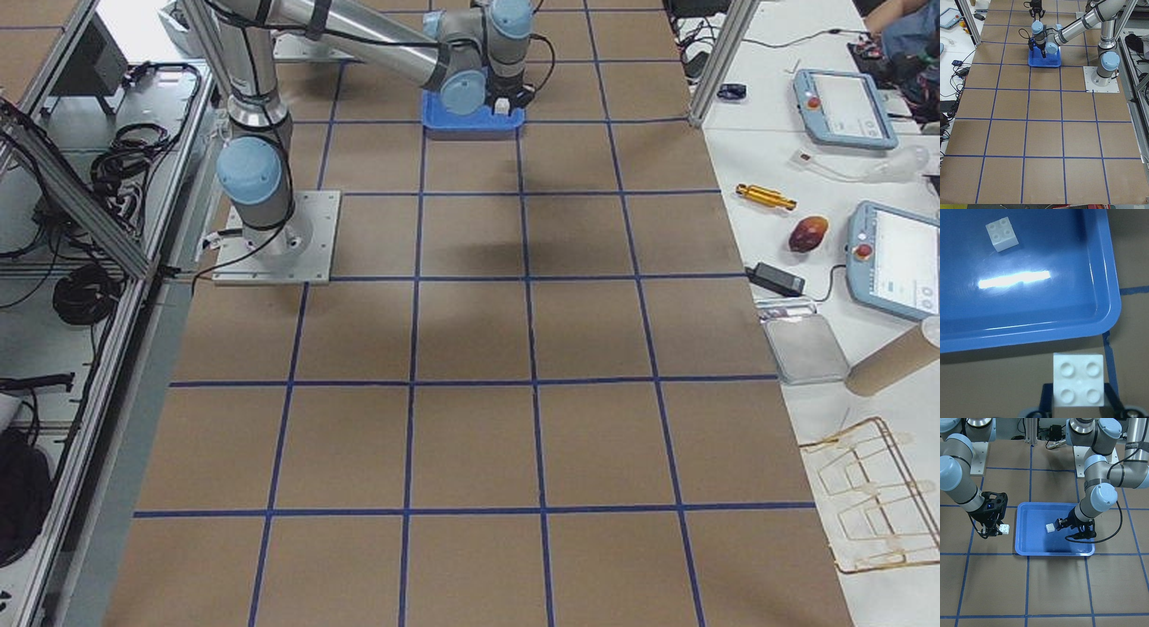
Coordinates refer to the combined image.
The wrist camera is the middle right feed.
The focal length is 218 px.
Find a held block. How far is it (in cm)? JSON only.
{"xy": [1078, 380], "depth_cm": 13.6}
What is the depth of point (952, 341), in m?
0.251
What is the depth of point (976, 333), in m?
0.276
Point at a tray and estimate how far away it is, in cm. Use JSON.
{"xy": [1027, 309], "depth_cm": 28.4}
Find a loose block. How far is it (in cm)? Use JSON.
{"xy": [1002, 233], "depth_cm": 28.2}
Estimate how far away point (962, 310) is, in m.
0.287
